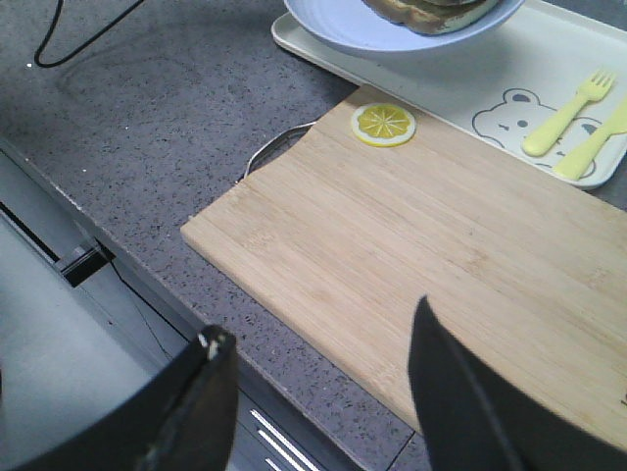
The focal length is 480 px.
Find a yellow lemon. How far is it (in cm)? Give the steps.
Pixel: (384, 125)
Endpoints: (351, 125), (415, 125)
Size in pixels = 415 − 351 = 64 px
Actual size ≈ 5.8 cm
Depth = focal length × actual size / size in pixels = 480 × 5.8 / 64 = 43.5 cm
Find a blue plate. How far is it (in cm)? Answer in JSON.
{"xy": [347, 25], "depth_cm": 46.6}
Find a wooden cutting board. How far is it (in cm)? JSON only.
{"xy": [347, 230], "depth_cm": 36.7}
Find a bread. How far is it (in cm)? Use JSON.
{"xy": [425, 17], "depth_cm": 43.8}
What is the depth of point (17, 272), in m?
1.32
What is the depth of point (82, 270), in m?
0.64
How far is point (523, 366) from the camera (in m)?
0.30
